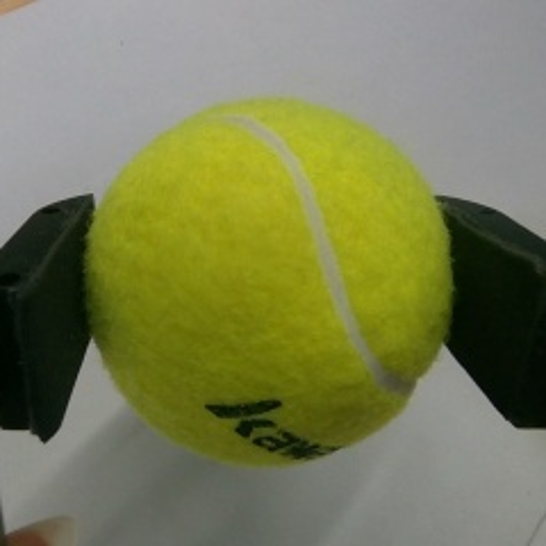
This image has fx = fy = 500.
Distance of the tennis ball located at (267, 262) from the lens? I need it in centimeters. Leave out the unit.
5.8

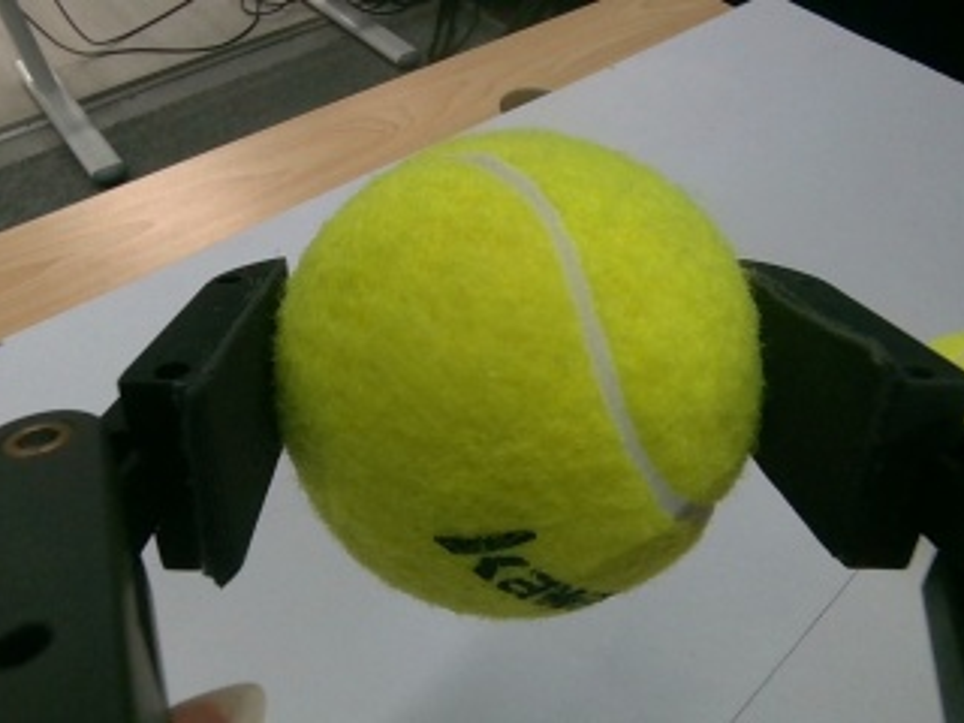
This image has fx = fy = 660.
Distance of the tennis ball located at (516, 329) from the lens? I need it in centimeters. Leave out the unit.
5.9

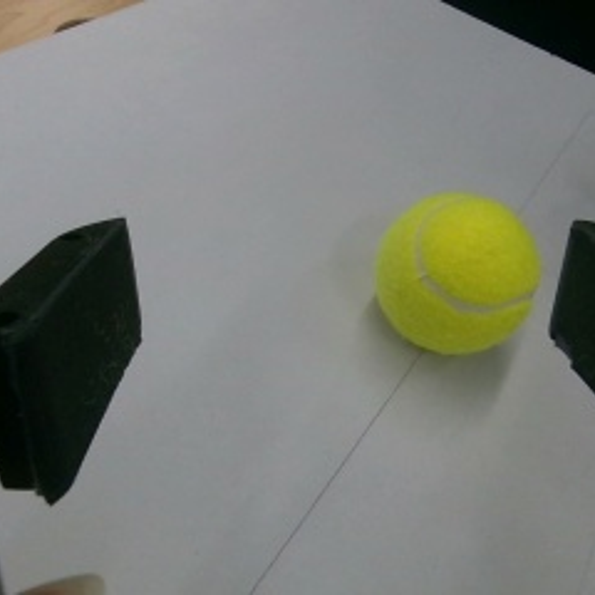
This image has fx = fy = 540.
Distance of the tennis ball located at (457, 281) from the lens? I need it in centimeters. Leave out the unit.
19.7

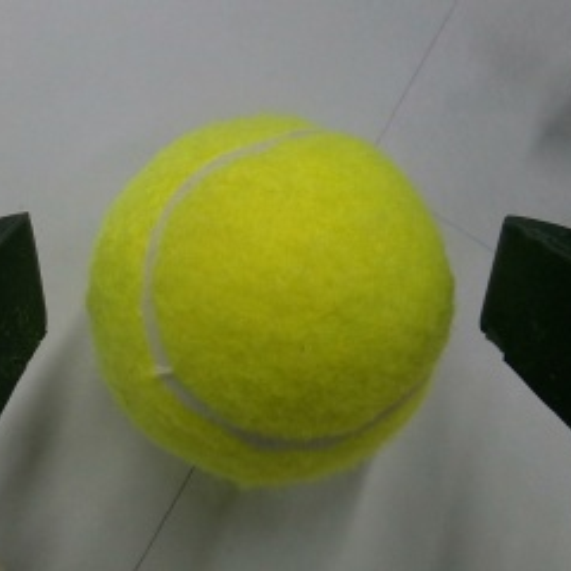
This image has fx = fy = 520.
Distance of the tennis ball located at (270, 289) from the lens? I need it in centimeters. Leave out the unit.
6.8

